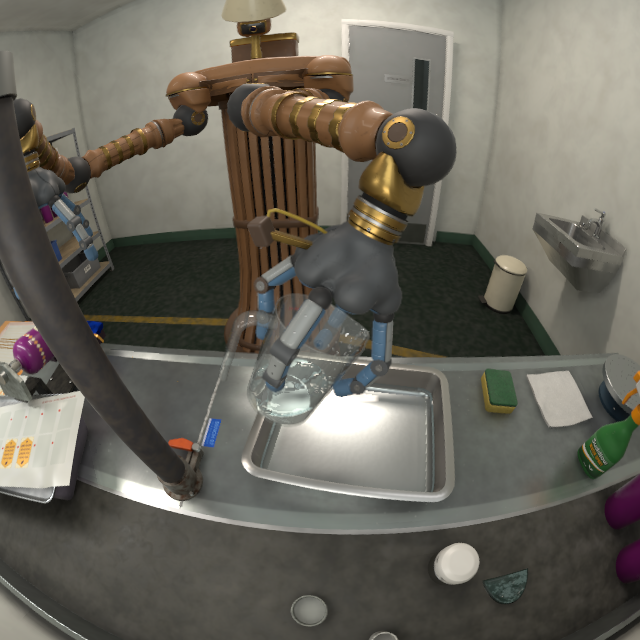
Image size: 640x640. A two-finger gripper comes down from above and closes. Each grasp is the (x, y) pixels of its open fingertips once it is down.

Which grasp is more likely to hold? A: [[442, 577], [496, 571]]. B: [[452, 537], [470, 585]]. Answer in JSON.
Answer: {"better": "B", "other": "finger_hits_object"}

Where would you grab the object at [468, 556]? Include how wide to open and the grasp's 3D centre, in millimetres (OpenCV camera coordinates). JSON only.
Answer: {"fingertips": [[446, 540], [458, 590]], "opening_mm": 82, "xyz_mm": [186, 344, 309]}

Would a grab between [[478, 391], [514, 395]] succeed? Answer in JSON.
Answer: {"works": true}

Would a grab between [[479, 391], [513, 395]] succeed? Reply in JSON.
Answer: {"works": true}

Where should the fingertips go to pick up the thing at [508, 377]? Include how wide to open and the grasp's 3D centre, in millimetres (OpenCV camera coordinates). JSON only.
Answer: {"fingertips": [[479, 396], [515, 412]], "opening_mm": 88, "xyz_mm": [365, 174, 546]}

